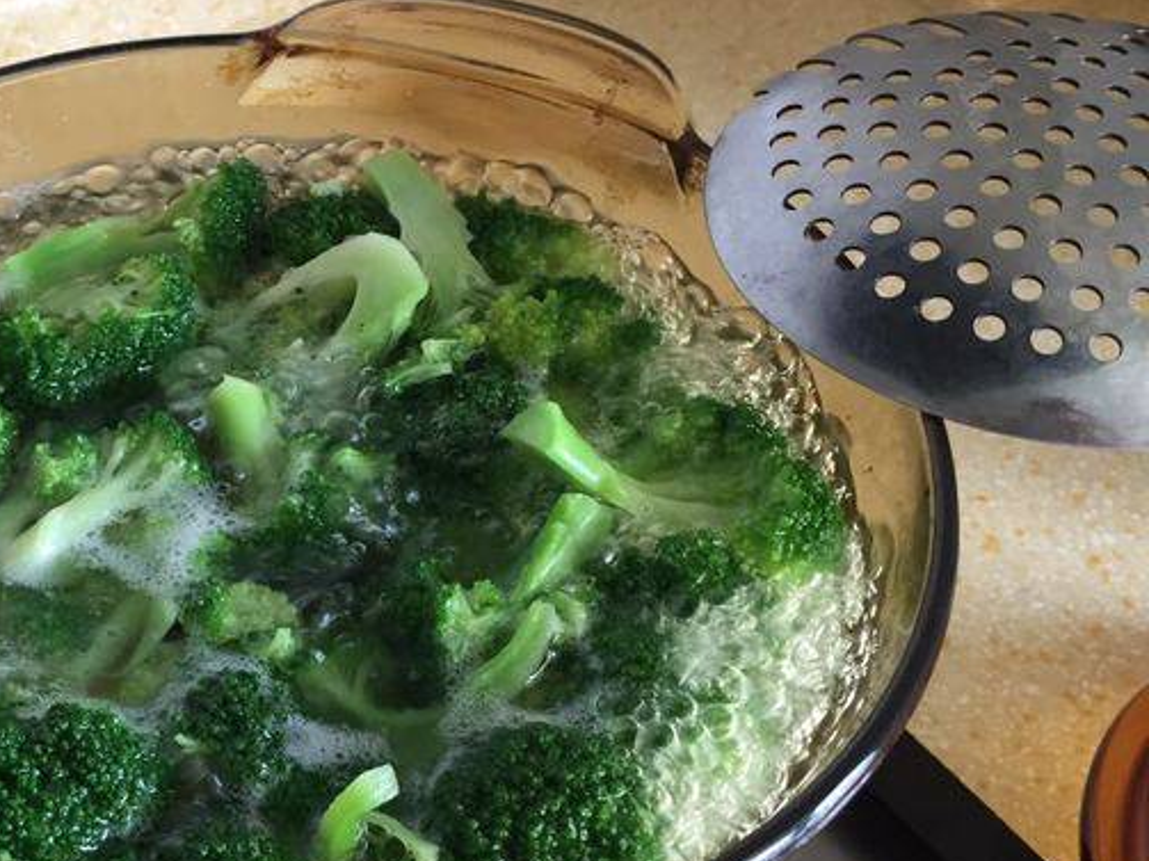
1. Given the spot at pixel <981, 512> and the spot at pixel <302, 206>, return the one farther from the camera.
spot at pixel <981, 512>
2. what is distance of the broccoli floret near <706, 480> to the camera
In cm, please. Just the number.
50.4
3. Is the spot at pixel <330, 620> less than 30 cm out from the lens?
No
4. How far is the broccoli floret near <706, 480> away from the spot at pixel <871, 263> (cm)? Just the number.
6.6
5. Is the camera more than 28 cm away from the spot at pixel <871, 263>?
Yes
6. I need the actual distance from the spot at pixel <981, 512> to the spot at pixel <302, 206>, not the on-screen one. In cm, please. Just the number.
21.1
